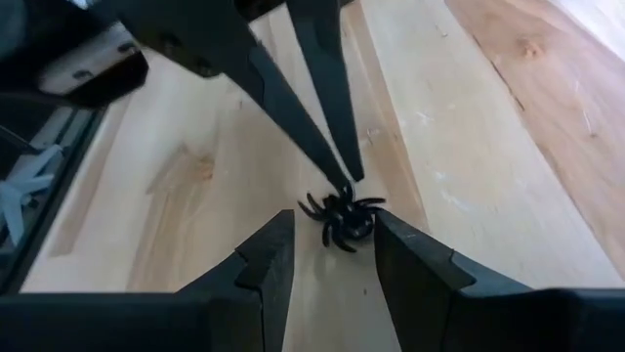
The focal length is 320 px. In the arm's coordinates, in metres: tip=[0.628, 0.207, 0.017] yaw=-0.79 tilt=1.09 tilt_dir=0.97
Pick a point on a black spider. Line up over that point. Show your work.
Black spider: pixel (346, 215)
Going straight down, the gripper lands at: (342, 233)
Offset right in the image ≈ 0.002 m
Offset up in the image ≈ 0.006 m
Image right, in the arm's axes = (cos(yaw), sin(yaw)) = (cos(-0.79), sin(-0.79)) = (0.704, -0.710)
Image up, in the arm's axes = (-sin(yaw), cos(yaw)) = (0.710, 0.704)
Move = offset right × image right + offset up × image up = 0.002 × (0.704, -0.710) + 0.006 × (0.710, 0.704) = (0.006, 0.003) m
Goal = tip + move = (0.628, 0.207) + (0.006, 0.003) = (0.634, 0.210) m
Distance to move = √(0.006² + 0.003²) = 0.007 m
Lined up to begin with (within 0.02 m)? 0.007 < 0.02, so yes
